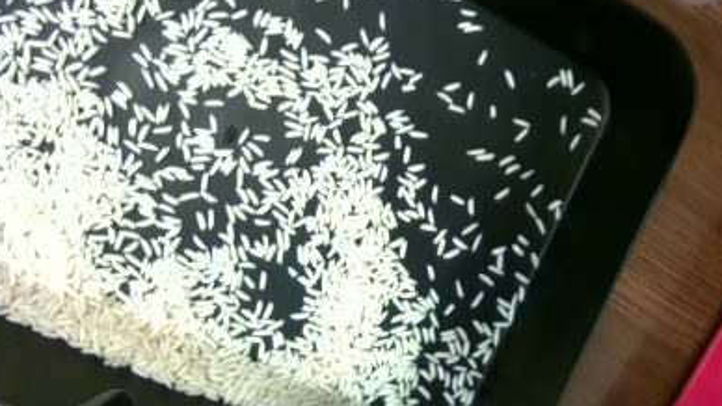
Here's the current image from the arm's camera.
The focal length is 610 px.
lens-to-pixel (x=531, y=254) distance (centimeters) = 22
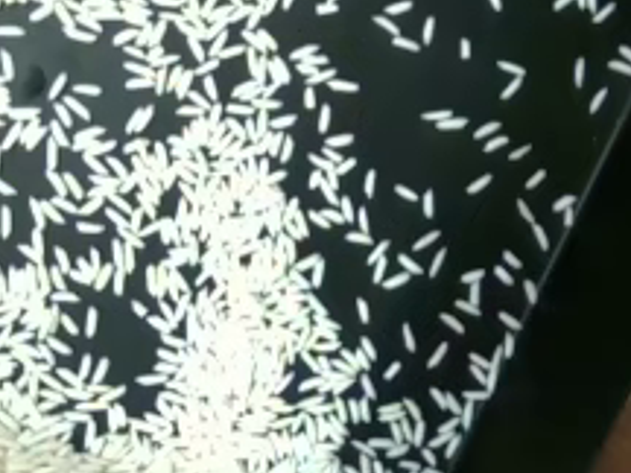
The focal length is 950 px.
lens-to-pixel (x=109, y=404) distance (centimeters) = 21
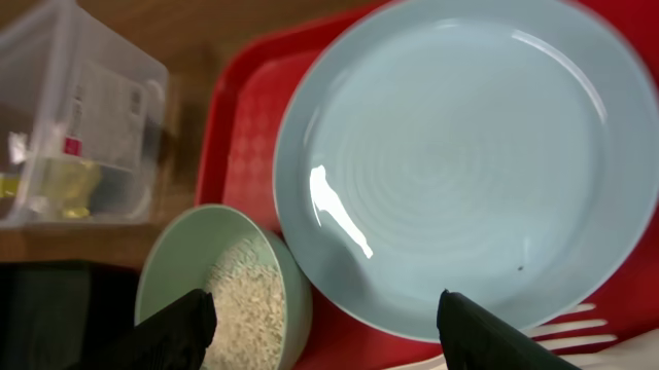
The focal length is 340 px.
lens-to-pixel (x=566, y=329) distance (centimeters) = 14
